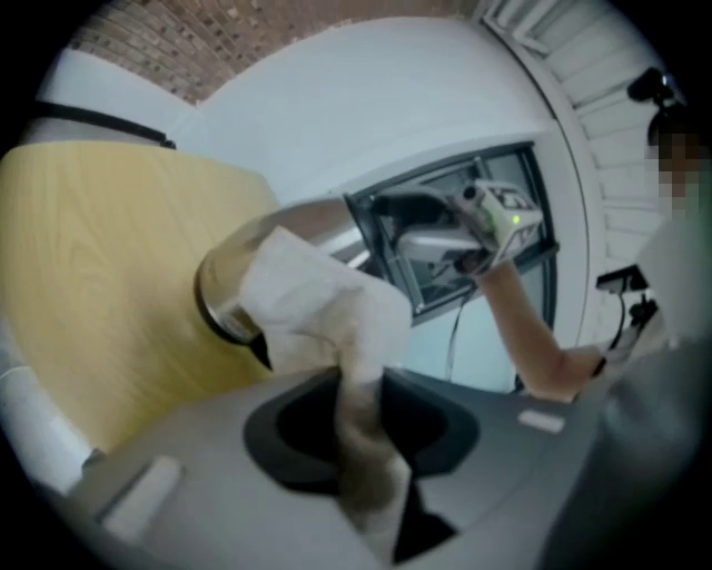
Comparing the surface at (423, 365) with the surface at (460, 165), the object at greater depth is the surface at (423, 365).
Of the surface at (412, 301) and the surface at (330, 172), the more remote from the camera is the surface at (412, 301).
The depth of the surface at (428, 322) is 1202 millimetres.
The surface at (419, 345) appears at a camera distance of 1255 millimetres.
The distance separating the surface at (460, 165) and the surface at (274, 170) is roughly 1119 millimetres.
